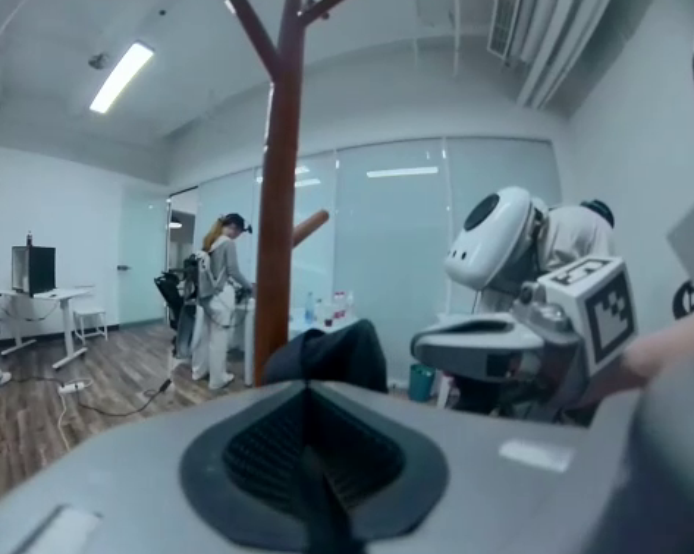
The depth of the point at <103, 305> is 2.1 m.
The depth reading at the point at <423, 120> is 2.0 m.
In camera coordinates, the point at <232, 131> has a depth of 2.6 m.
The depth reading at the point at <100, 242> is 2.0 m.
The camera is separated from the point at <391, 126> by 2.1 m.
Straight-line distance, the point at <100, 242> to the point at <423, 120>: 4.6 m.
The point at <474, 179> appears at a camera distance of 2.0 m.
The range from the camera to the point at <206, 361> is 1.7 m.
